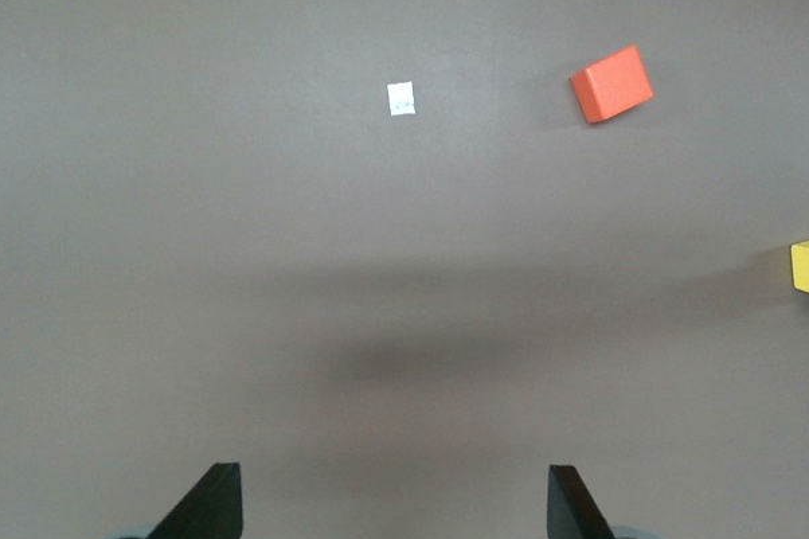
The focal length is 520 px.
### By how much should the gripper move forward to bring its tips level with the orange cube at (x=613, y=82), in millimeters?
About 338 mm along the axis.

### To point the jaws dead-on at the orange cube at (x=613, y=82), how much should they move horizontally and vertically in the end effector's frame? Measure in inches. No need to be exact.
It's 7 in to the right and 9 in up.

